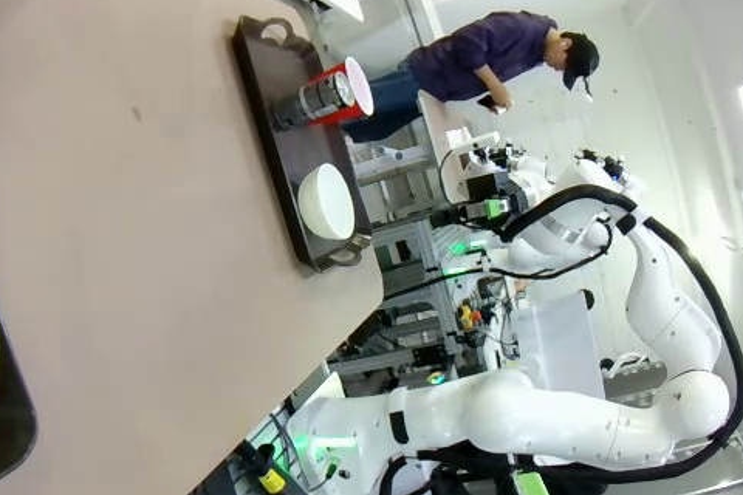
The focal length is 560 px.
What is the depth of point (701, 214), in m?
3.561
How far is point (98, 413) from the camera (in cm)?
46.4
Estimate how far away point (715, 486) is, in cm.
316.5
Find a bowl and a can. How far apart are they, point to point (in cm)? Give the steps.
Bowl: at (324, 194), depth ≈ 86.9 cm
Can: at (328, 93), depth ≈ 83.3 cm
Difference in the image plane ≈ 15.5 cm
Depth difference = 86.9 - 83.3 = 3.6 cm
Distance = √(difference in the image plane² + depth difference²) = √(15.5² + 3.6²) = 15.9 cm
